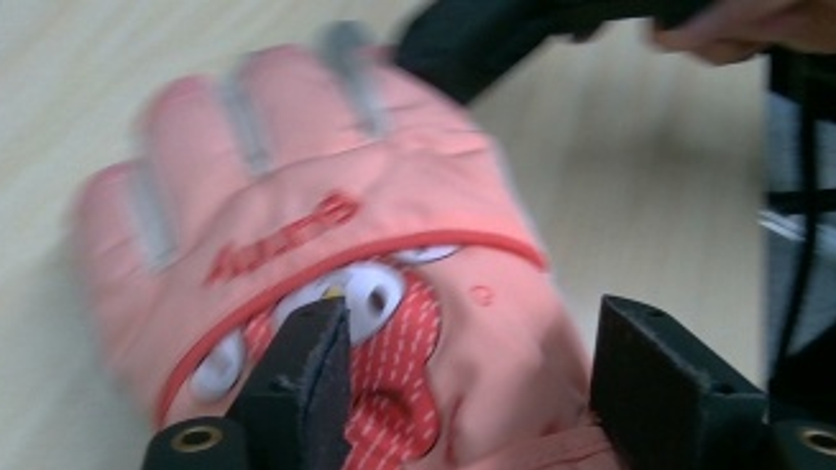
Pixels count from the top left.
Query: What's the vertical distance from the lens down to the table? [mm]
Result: The lens's height over the table is 171 mm.
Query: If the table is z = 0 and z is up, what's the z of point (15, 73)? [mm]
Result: Measured up from the table, point (15, 73) is at 0 mm.
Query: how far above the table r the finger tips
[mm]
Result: To bring its tips level with the table, the hand must descend 73 mm.
